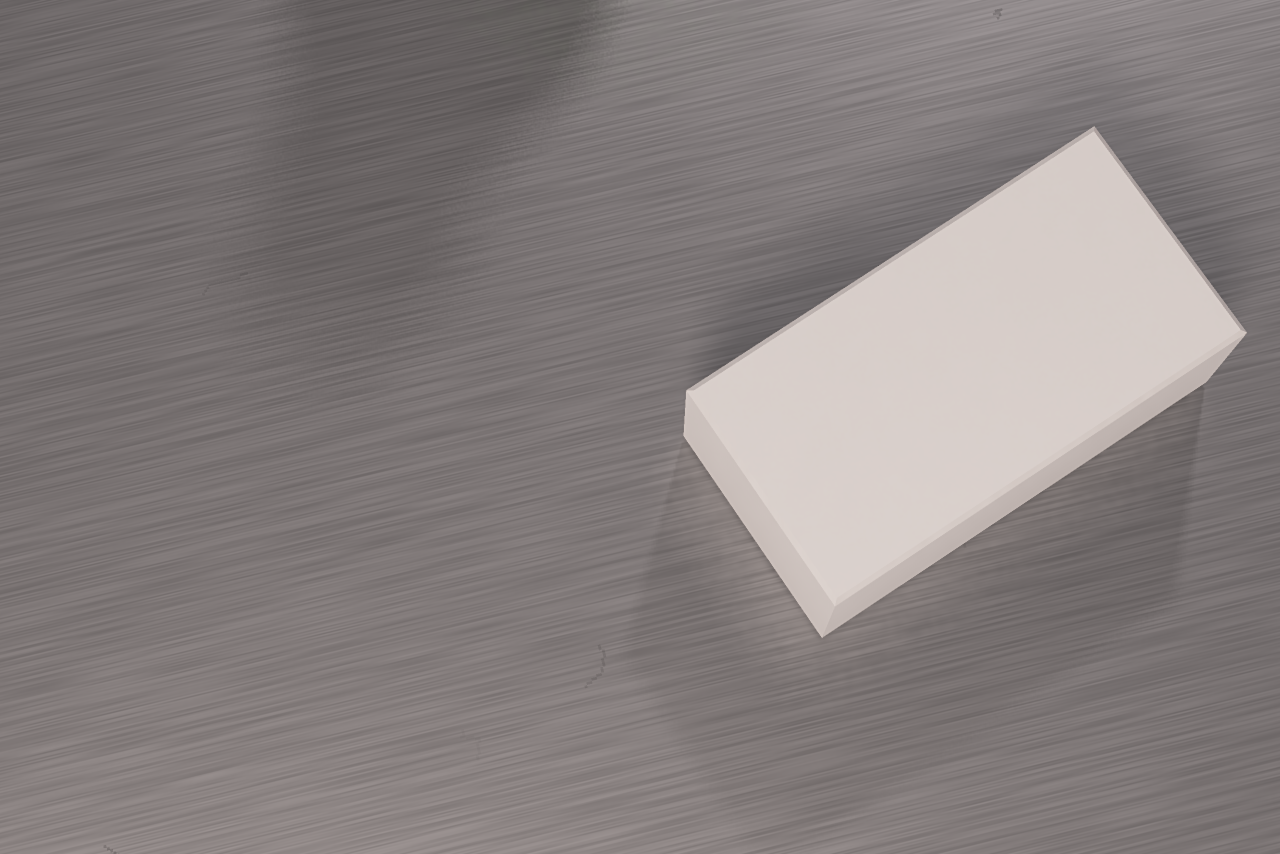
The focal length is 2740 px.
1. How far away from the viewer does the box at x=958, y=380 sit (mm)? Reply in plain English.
The depth at the box at x=958, y=380 is 406 millimeters.
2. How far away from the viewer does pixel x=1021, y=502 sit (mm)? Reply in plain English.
The depth at pixel x=1021, y=502 is 430 millimeters.
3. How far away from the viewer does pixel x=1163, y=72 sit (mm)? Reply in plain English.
The depth at pixel x=1163, y=72 is 451 millimeters.
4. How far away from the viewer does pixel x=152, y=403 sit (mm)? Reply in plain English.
The depth at pixel x=152, y=403 is 439 millimeters.
